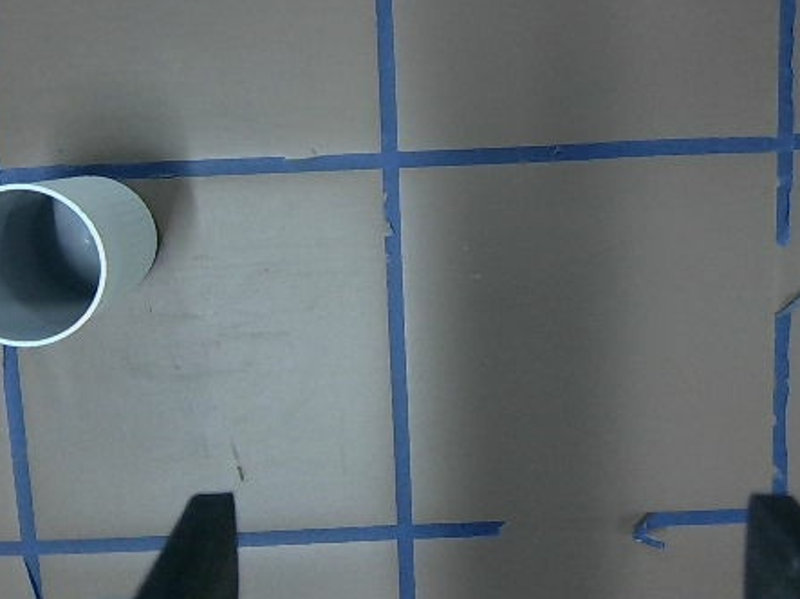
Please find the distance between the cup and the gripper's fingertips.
Estimated at 16.8 in.

